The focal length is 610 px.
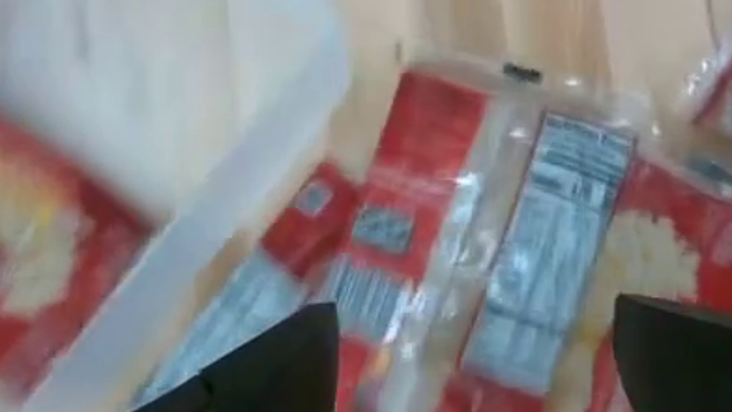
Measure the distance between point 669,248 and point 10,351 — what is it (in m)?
0.30

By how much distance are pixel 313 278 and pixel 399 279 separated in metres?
0.04

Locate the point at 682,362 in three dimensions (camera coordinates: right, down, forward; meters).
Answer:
(0.043, 0.021, 0.078)

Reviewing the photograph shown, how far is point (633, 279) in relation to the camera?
24.6 centimetres

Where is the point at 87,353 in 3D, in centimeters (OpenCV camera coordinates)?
(-12.9, 6.9, 29.1)

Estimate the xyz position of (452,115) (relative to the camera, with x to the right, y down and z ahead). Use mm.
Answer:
(38, -40, 264)

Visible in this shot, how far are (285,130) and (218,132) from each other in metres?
0.04

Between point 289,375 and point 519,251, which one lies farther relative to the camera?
point 519,251

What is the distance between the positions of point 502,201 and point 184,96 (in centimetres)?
17.4

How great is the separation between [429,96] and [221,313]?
0.433 ft

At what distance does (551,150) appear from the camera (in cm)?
25.6

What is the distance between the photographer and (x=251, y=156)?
305 millimetres

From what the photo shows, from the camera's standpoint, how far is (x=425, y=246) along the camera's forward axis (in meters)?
0.26

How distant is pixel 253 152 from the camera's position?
1.001ft

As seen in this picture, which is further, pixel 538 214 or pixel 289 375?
pixel 538 214

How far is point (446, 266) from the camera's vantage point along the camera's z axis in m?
0.26

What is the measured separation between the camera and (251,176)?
304 millimetres

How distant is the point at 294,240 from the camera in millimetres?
268

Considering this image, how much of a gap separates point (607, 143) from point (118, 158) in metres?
0.24

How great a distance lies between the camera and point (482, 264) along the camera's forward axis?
254mm
